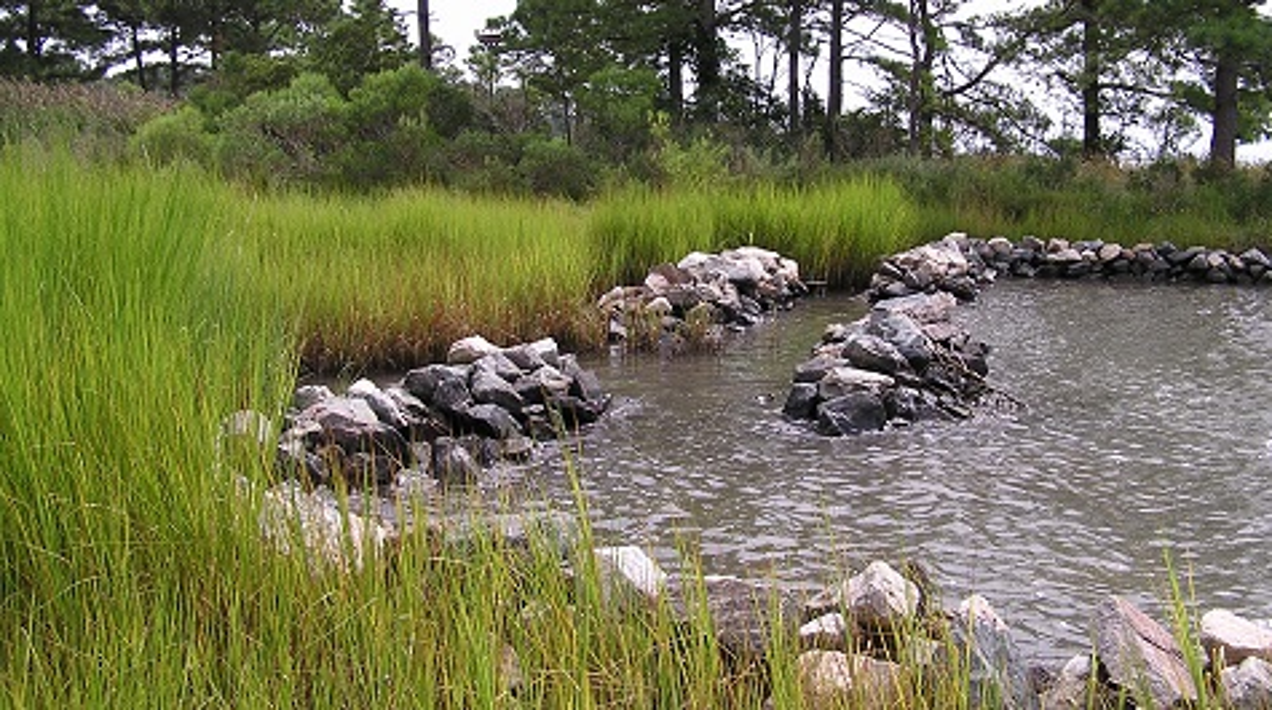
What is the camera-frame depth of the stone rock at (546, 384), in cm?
625.4
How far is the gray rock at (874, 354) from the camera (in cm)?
678.5
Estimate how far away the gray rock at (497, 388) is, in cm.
604.7
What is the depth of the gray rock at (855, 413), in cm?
601.2
